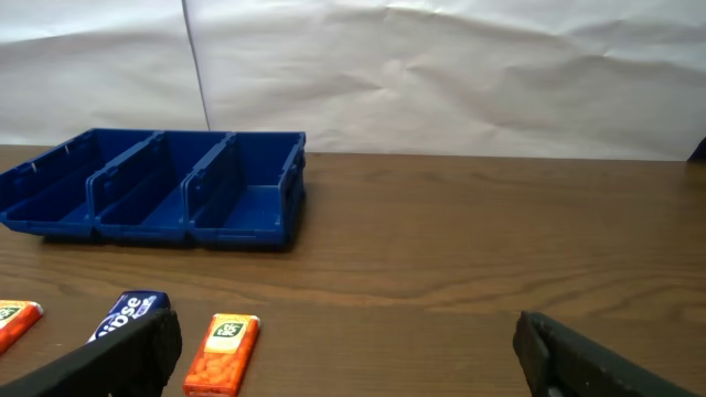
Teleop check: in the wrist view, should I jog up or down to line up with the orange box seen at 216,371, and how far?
14.9 centimeters down

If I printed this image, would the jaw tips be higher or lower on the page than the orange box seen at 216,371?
higher

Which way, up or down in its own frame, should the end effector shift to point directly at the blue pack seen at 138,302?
down

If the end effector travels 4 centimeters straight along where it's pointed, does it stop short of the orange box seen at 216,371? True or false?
true

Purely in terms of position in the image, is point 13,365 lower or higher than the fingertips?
lower

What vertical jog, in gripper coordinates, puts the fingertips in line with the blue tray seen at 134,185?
10.8 centimeters down

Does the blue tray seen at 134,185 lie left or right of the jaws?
left

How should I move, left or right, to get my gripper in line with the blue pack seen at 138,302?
left

